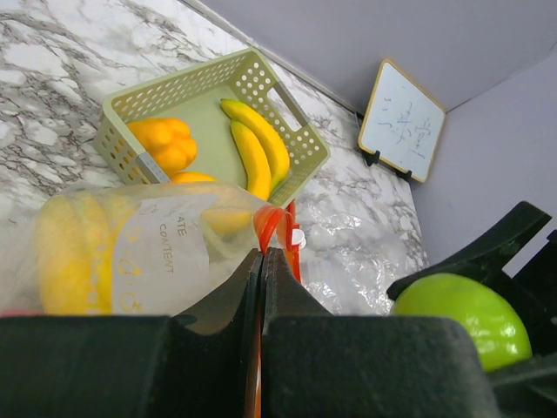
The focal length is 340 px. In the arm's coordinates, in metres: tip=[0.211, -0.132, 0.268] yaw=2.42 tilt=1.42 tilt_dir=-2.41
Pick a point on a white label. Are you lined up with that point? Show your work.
White label: pixel (161, 257)
Where the gripper would land, going straight down: (98, 335)
Gap right in the image ≈ -0.032 m, after correcting for the viewing angle (in raw pixels, the point is right of the landing spot)
Gap up in the image ≈ 0.003 m
Image right, in the arm's axes = (cos(yaw), sin(yaw)) = (cos(2.42), sin(2.42)) = (-0.751, 0.661)
Image up, in the arm's axes = (-sin(yaw), cos(yaw)) = (-0.661, -0.751)
Move = gap right × image right + gap up × image up = -0.032 × (-0.751, 0.661) + 0.003 × (-0.661, -0.751) = (0.022, -0.023) m
New position = tip + move = (0.211, -0.132) + (0.022, -0.023) = (0.233, -0.155) m
Length of the move = √(0.022² + (-0.023)²) = 0.032 m
Lined up (within 0.02 m)? 0.032 ≥ 0.02, so no
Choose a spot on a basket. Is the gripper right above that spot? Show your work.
Basket: pixel (188, 95)
Where the gripper would land, going straight down: (98, 335)
Gap right in the image ≈ 0.036 m
Gap up in the image ≈ 0.326 m
Image right, in the arm's axes = (cos(yaw), sin(yaw)) = (cos(2.42), sin(2.42)) = (-0.751, 0.661)
Image up, in the arm's axes = (-sin(yaw), cos(yaw)) = (-0.661, -0.751)
Move = gap right × image right + gap up × image up = 0.036 × (-0.751, 0.661) + 0.326 × (-0.661, -0.751) = (-0.243, -0.221) m
New position = tip + move = (0.211, -0.132) + (-0.243, -0.221) = (-0.032, -0.353) m
Length of the move = √((-0.243)² + (-0.221)²) = 0.328 m
Lined up (within 0.02 m)? 0.328 ≥ 0.02, so no
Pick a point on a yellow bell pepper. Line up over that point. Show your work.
Yellow bell pepper: pixel (165, 137)
Where the gripper would land, going straight down: (98, 335)
Gap right in the image ≈ -0.002 m
Gap up in the image ≈ 0.182 m
Image right, in the arm's axes = (cos(yaw), sin(yaw)) = (cos(2.42), sin(2.42)) = (-0.751, 0.661)
Image up, in the arm's axes = (-sin(yaw), cos(yaw)) = (-0.661, -0.751)
Move = gap right × image right + gap up × image up = -0.002 × (-0.751, 0.661) + 0.182 × (-0.661, -0.751) = (-0.119, -0.138) m
New position = tip + move = (0.211, -0.132) + (-0.119, -0.138) = (0.092, -0.270) m
Length of the move = √((-0.119)² + (-0.138)²) = 0.182 m
Lined up before the move (within 0.02 m)? 0.182 ≥ 0.02, so no
